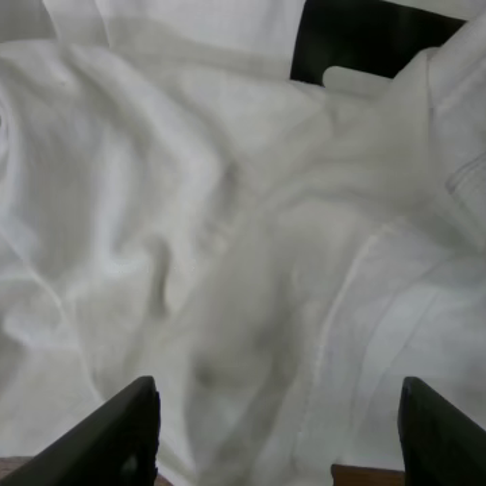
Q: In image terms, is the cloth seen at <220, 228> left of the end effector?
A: Yes.
